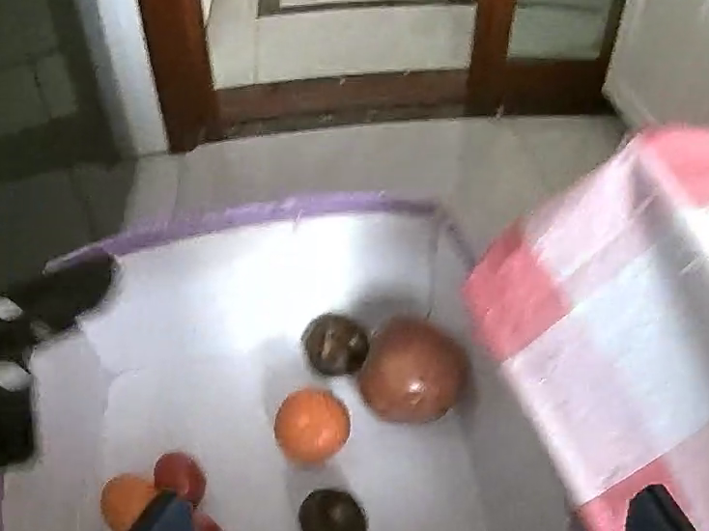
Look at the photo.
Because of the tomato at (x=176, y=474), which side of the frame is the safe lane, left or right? Right
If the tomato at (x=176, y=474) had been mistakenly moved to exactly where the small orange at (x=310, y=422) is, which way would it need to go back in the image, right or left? Left
